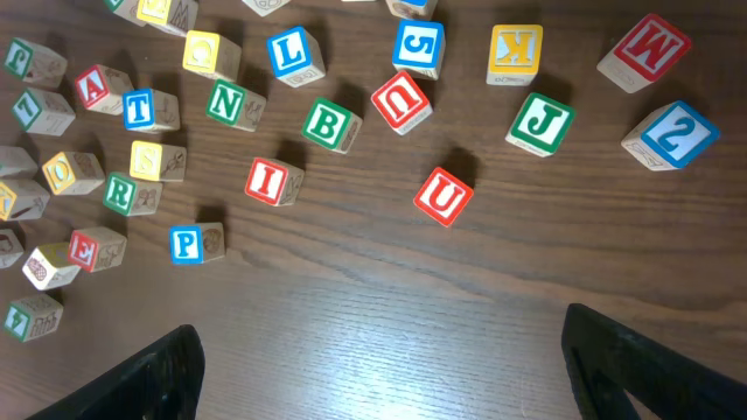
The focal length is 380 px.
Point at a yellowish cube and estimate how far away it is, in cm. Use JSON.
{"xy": [517, 39], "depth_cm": 23.6}
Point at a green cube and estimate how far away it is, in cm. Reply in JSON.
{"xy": [540, 126], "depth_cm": 23.5}
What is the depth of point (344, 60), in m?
0.295
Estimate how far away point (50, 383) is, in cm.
39.2
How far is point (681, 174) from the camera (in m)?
0.244
